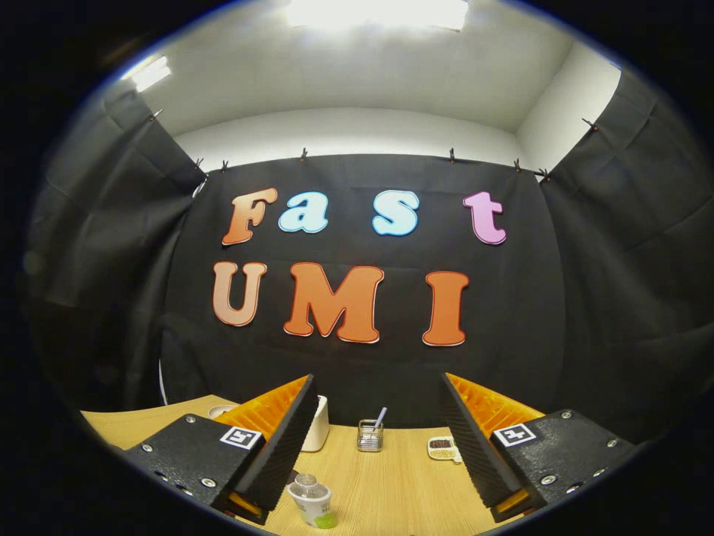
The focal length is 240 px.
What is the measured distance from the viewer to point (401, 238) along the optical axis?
90.6 cm

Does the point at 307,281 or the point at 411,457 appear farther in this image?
the point at 307,281

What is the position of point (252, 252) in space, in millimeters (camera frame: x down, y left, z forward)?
(-78, 450, 982)

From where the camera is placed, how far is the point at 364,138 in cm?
167.1

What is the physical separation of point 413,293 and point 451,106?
2168 millimetres

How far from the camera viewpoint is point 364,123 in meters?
1.745

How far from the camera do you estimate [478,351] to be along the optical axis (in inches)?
28.58

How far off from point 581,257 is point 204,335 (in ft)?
5.433

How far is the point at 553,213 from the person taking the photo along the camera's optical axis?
0.858 metres

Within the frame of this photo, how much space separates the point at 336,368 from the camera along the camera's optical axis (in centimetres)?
76.9

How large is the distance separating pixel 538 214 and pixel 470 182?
36.7 centimetres

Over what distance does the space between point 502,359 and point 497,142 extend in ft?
6.861

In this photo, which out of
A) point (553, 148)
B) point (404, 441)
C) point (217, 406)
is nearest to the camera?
point (404, 441)

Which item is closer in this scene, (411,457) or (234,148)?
(411,457)

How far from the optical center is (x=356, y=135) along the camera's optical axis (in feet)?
5.532

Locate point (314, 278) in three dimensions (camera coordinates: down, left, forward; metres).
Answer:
(0.044, 0.156, 0.879)

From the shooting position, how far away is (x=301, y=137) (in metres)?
1.698

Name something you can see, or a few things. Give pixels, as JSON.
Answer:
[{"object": "desk", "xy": [388, 483]}]
